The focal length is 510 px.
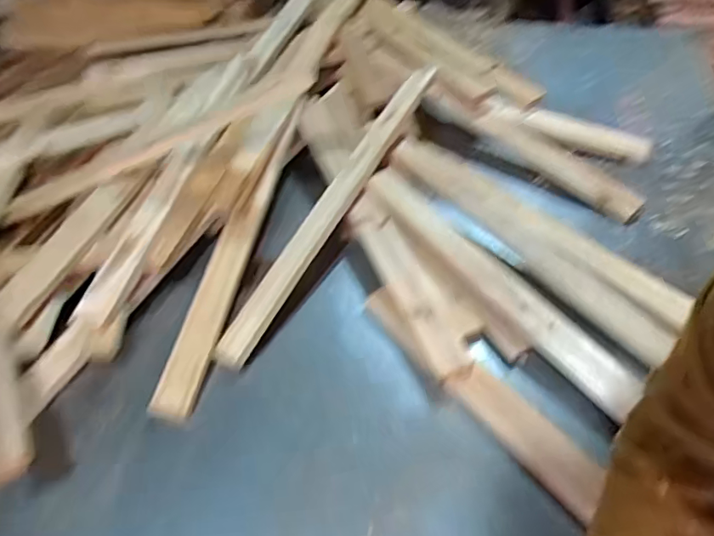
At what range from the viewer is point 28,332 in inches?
21.69

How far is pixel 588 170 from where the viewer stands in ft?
2.416

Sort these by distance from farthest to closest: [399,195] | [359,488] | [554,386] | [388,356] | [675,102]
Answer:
[675,102]
[399,195]
[388,356]
[554,386]
[359,488]

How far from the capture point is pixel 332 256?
2.202 ft

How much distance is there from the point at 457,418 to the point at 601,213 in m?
0.362

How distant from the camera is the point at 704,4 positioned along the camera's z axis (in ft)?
4.991

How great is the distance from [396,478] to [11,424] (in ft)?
1.187

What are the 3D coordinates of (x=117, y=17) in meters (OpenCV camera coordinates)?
(-0.553, -0.579, 1.172)

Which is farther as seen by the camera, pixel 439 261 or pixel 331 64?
pixel 331 64

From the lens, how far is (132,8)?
112.3cm

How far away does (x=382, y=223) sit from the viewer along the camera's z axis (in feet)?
2.097

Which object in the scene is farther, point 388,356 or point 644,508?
point 388,356

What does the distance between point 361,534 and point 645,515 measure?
24.5 centimetres

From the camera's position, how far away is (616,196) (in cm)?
69.3

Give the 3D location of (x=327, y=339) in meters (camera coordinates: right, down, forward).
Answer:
(-0.033, 0.081, 0.571)

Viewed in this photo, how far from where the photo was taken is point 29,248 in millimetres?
656

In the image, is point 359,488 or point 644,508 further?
point 359,488

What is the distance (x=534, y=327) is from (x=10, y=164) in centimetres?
77.8

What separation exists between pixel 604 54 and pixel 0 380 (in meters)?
1.060

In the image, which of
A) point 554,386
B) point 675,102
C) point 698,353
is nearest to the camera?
point 698,353

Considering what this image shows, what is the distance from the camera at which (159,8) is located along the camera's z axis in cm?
109.5

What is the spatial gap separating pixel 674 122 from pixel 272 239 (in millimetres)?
657

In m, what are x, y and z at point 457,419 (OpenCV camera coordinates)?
(0.097, 0.147, 0.490)
